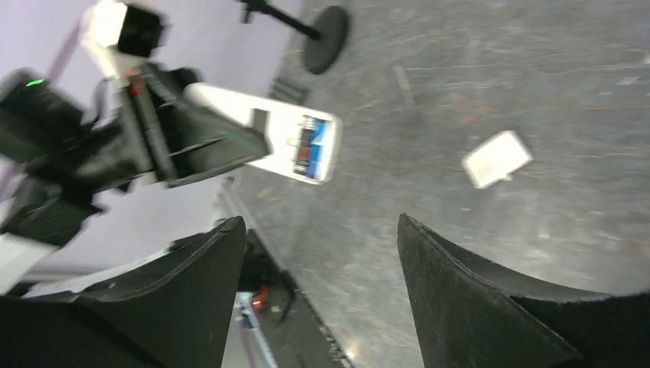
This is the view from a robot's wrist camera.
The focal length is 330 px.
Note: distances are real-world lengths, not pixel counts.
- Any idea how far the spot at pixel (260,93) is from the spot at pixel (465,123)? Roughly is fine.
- 53 cm
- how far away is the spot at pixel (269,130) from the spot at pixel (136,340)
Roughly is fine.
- 20 cm
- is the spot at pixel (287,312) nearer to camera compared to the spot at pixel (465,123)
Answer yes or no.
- no
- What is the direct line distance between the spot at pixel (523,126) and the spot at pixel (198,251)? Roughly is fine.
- 28 cm
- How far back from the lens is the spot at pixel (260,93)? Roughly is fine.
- 74 cm
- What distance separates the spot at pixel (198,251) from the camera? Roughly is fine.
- 10 cm
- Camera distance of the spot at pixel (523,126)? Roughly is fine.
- 28 cm
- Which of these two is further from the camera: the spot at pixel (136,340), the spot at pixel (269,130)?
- the spot at pixel (269,130)
